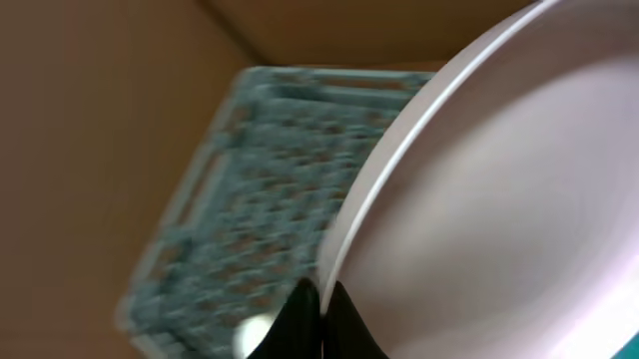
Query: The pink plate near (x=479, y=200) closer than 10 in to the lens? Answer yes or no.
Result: yes
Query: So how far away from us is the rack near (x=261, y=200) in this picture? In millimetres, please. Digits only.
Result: 573
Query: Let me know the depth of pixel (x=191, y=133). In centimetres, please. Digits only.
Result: 68
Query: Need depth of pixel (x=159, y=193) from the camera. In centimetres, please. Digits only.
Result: 63
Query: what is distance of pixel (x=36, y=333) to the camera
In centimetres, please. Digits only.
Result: 49
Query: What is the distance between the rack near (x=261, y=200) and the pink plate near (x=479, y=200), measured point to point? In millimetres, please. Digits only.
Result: 477
